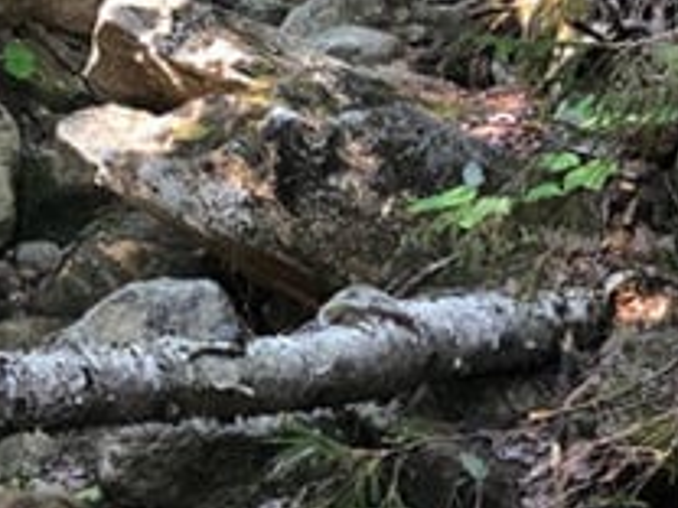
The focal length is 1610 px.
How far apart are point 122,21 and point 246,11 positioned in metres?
3.30

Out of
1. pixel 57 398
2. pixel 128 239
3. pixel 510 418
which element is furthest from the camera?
pixel 128 239

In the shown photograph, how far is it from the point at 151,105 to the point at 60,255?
110cm

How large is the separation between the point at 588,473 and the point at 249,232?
9.58ft

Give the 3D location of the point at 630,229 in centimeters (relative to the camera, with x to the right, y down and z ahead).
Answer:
(127, -11, 701)

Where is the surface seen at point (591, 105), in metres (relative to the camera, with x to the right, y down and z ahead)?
(0.78, -0.46, 4.96)

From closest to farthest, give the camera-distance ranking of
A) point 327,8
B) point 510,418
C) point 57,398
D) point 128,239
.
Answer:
point 57,398, point 510,418, point 128,239, point 327,8

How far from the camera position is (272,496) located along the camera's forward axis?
271 inches

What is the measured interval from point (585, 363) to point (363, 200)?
1.41m

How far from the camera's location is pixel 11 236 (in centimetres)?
944

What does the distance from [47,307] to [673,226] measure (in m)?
3.51

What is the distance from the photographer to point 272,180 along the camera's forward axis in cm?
788

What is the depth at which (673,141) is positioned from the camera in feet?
22.5

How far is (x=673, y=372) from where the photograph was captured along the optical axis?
5365 millimetres

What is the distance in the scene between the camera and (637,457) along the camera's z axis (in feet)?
16.8

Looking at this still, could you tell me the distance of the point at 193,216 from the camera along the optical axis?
310 inches

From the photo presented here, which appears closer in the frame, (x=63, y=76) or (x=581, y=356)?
(x=581, y=356)

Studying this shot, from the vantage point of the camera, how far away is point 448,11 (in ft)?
36.3

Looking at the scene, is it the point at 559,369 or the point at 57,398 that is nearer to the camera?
the point at 57,398

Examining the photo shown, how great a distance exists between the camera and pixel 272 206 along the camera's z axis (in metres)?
7.86

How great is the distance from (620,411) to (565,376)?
181cm

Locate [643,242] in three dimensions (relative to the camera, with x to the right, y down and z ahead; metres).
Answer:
(1.31, -0.05, 6.91)

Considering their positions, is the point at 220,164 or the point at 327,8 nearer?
the point at 220,164
